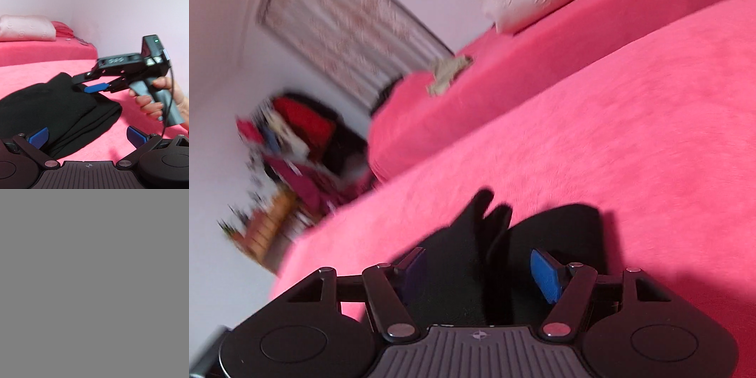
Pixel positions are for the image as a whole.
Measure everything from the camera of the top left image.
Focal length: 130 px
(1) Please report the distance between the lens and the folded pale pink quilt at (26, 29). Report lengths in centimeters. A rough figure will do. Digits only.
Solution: 79
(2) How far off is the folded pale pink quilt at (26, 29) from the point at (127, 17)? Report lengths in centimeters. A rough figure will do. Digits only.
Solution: 87
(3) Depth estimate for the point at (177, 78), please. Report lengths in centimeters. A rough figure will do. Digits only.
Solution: 79
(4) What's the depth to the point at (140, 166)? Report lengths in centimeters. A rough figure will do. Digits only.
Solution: 6
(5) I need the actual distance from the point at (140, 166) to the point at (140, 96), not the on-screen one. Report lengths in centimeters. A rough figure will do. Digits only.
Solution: 19
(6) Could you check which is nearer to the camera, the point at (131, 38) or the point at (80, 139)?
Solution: point at (80, 139)
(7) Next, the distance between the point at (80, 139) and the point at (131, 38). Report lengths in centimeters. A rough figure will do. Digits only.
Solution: 104
